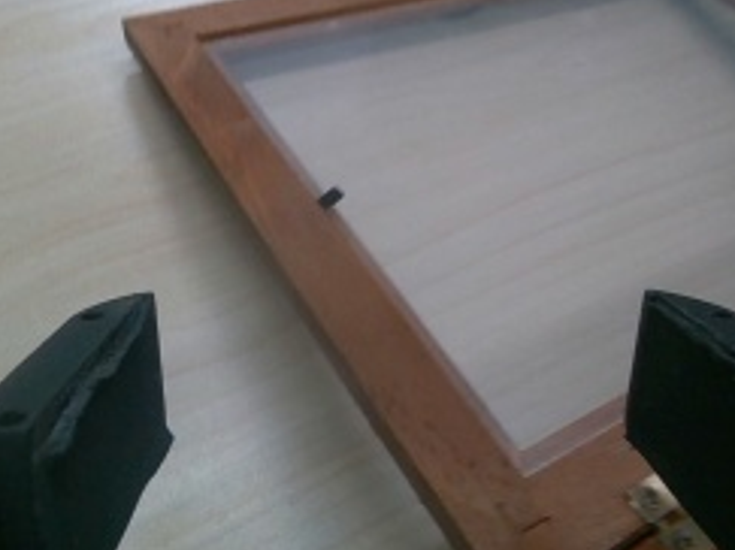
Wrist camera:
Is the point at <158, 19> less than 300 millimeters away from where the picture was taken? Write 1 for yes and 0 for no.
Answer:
1
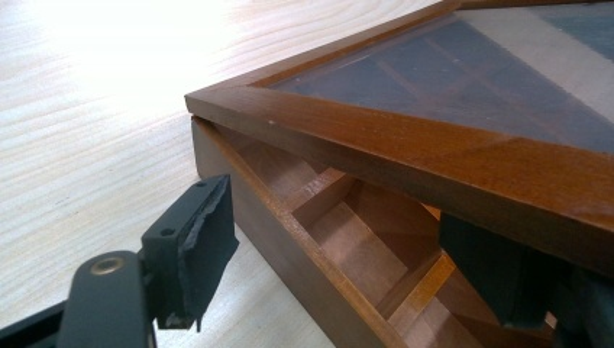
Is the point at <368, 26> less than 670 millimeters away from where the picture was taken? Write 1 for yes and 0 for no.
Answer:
1
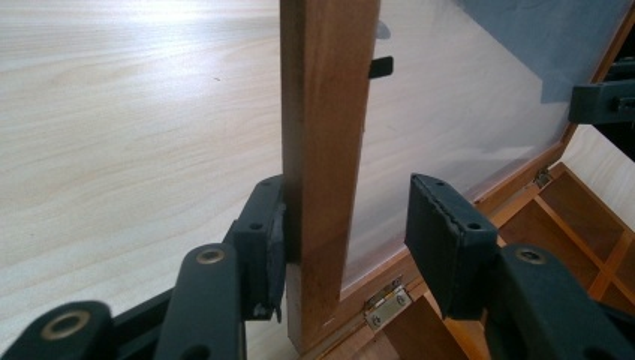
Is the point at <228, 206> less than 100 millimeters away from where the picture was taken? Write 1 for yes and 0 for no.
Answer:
0
